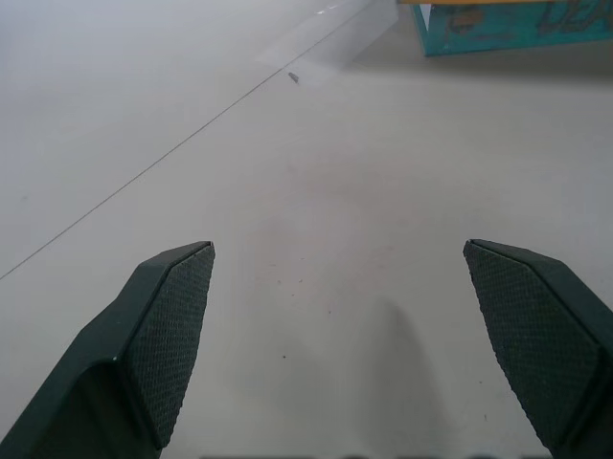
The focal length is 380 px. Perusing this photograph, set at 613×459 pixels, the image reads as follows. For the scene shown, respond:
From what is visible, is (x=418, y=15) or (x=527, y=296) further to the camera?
(x=418, y=15)

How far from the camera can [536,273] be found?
0.07 metres

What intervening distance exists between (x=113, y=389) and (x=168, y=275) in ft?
0.07

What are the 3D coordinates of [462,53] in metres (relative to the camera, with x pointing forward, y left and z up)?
(0.198, -0.082, 0.095)

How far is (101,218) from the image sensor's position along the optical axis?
0.568ft

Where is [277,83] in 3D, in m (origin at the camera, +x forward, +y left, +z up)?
(0.205, 0.016, 0.081)

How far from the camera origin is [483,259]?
0.306 feet

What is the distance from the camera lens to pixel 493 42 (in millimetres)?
193

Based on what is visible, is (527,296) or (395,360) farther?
(395,360)

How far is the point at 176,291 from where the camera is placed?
0.251 feet

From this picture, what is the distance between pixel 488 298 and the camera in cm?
9.0

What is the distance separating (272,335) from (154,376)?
0.06 meters

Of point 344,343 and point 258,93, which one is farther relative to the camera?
point 258,93

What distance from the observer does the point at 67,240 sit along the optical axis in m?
0.17

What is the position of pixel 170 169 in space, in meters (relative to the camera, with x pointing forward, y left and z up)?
(0.184, 0.067, 0.030)

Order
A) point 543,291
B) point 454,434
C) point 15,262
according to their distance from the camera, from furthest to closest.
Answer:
point 15,262, point 454,434, point 543,291

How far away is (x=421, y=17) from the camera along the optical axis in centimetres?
19.9

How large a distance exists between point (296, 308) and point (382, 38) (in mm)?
168

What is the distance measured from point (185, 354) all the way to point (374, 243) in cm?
8.2

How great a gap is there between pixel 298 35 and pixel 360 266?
0.537 ft

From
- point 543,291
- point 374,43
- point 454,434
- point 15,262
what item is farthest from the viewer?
point 374,43

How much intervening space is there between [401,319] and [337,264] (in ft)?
0.10

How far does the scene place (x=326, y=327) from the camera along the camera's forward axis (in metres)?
0.12
